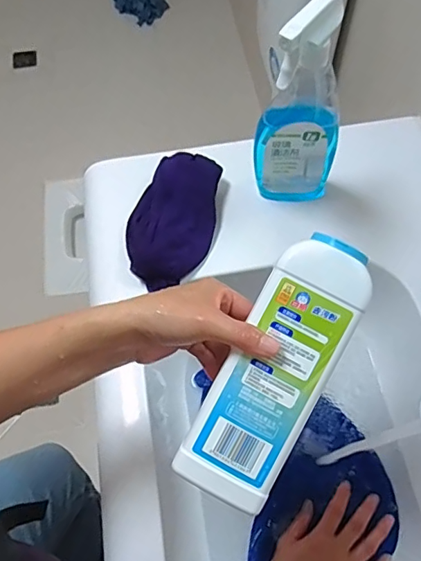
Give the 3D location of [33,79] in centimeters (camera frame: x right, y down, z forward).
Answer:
(-72.0, -81.8, 208.9)

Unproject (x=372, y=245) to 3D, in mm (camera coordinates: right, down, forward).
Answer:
(208, -45, 643)

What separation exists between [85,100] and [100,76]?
12.4cm

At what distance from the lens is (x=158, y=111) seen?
245.4 centimetres

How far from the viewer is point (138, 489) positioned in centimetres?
50.9

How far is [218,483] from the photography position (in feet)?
1.253

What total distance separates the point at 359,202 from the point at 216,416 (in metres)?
0.406

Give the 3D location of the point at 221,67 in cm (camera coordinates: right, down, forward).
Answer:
(5.4, -98.9, 236.7)

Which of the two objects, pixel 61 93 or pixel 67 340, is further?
pixel 61 93

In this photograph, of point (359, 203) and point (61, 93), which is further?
point (61, 93)

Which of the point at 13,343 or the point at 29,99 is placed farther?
the point at 29,99

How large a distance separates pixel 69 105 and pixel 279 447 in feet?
7.123

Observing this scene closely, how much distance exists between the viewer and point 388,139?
693 mm

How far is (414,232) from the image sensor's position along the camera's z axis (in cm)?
64.0

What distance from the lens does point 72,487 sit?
31.82 inches

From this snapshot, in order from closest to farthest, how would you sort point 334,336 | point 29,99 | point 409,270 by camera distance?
1. point 334,336
2. point 409,270
3. point 29,99

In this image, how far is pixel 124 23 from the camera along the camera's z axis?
7.100 ft

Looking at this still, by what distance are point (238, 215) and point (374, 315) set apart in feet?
0.711

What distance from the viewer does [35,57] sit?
2052 mm

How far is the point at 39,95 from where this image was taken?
213.8 centimetres

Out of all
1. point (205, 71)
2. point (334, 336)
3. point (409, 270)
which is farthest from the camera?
point (205, 71)

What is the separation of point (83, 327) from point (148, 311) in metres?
0.049

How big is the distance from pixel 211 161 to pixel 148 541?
1.447 ft
